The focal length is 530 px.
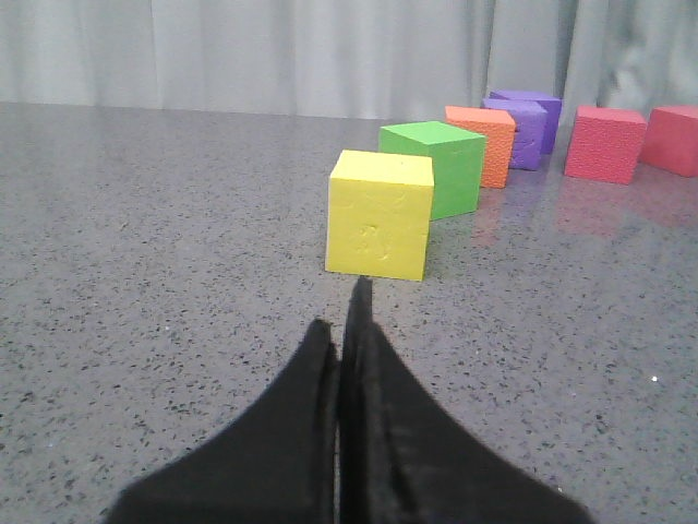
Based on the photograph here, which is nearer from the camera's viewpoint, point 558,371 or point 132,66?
point 558,371

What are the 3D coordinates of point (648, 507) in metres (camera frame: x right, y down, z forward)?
(0.104, 0.094, 0.187)

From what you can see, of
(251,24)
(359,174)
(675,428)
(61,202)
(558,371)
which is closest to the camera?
(675,428)

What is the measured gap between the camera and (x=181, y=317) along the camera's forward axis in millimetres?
280

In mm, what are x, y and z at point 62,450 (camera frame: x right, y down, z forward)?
(-105, 78, 197)

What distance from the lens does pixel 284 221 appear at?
403 mm

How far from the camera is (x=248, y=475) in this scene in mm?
61

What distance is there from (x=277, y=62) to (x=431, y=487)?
719mm

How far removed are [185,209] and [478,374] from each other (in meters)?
0.27

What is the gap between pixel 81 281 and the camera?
0.31 m

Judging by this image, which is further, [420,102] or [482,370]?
[420,102]

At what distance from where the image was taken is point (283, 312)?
0.944ft

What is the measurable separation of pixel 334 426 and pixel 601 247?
1.129ft

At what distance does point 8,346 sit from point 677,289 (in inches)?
14.64

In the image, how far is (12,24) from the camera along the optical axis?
0.69 metres

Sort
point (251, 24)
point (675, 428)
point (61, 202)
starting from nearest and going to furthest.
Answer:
point (675, 428) → point (61, 202) → point (251, 24)

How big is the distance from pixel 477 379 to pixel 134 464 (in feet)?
0.48

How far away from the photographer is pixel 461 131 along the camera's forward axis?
1.395 feet

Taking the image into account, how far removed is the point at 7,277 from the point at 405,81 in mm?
560

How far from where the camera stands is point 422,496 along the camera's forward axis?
0.06 m

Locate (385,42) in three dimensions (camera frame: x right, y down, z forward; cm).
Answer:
(4.7, -26.0, 71.3)

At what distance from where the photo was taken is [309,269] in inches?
13.16
